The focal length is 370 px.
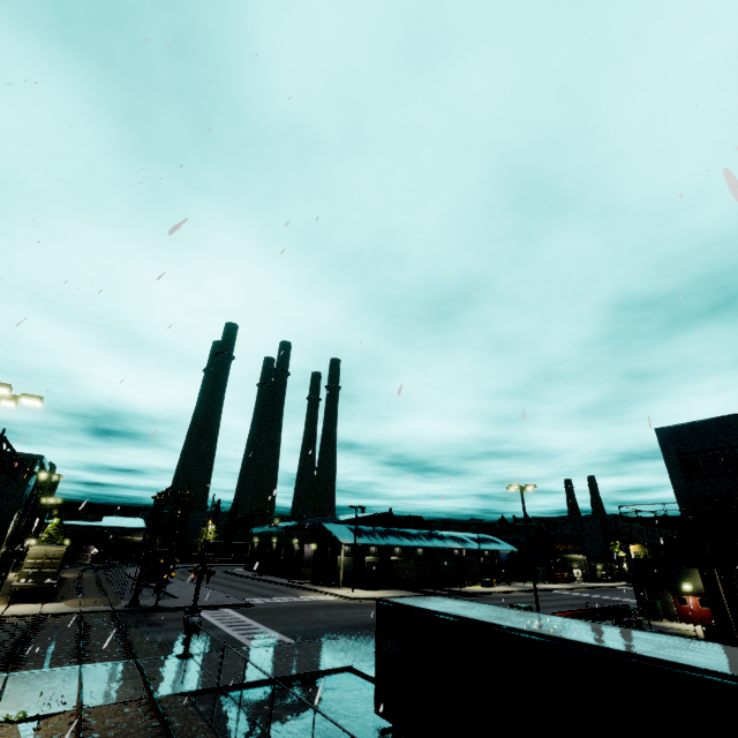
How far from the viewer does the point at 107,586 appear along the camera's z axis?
42.4 meters

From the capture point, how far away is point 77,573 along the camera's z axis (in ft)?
180

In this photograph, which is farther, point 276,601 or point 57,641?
point 276,601

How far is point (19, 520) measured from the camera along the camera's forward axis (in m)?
58.1

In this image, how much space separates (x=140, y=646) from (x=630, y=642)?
2345cm

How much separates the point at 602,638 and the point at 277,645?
18875mm

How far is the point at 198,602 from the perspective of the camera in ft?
110

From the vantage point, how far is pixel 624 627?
851 centimetres

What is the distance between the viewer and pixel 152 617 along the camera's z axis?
27.7m

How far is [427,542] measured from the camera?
59.1 m

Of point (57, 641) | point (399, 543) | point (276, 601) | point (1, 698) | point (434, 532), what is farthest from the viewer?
point (434, 532)

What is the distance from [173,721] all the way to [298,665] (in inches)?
271

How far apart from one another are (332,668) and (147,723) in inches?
320

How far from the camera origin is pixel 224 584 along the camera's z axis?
2023 inches

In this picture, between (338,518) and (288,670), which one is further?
(338,518)

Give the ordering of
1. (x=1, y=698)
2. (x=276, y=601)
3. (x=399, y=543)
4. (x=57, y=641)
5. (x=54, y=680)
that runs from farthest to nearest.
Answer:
1. (x=399, y=543)
2. (x=276, y=601)
3. (x=57, y=641)
4. (x=54, y=680)
5. (x=1, y=698)

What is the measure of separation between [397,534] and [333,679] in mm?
44571

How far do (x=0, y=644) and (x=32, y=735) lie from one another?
44.5 feet

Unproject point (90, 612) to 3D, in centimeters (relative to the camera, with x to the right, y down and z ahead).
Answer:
(-2085, 1826, 2762)

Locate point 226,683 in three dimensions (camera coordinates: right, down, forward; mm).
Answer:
(-5629, 12421, 14586)

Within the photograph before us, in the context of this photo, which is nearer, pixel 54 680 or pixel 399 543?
pixel 54 680

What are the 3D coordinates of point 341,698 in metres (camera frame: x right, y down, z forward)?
(-1.09, 13.22, 14.81)

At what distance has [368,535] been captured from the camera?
5497cm
